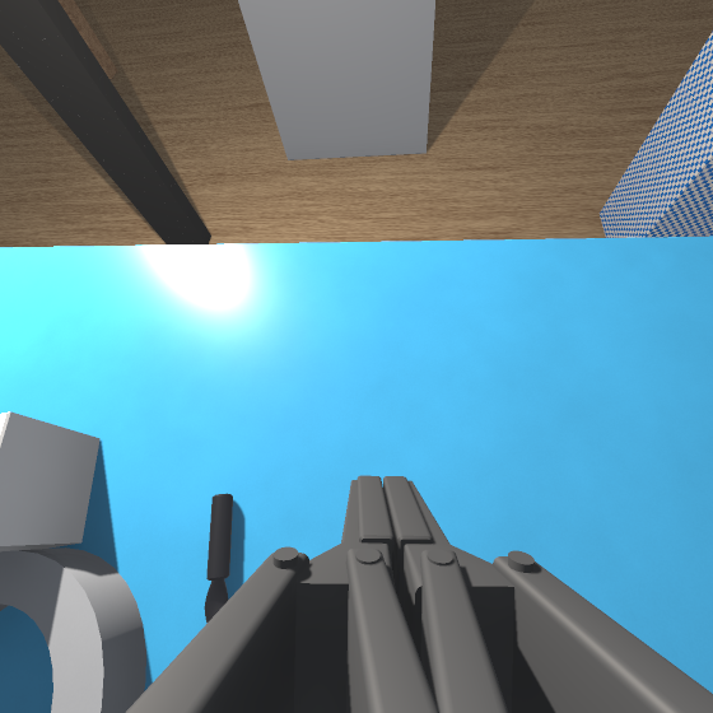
(1) Which is the closer of the two, the spot at pixel (x=346, y=296) or the spot at pixel (x=674, y=567)?
Solution: the spot at pixel (x=674, y=567)
(2) what's the gap in depth from the spot at pixel (x=164, y=299) to the spot at pixel (x=493, y=112)
Round it. Write numbers in words.
Solution: fifty-four inches
(3) What's the 3D distance the spot at pixel (x=31, y=428) to the spot at pixel (x=346, y=296)? Round it. Write numbers in words.
Solution: seven inches
(4) Depth-wise, the spot at pixel (x=366, y=203) or the spot at pixel (x=31, y=428): which comes first?
Solution: the spot at pixel (x=31, y=428)
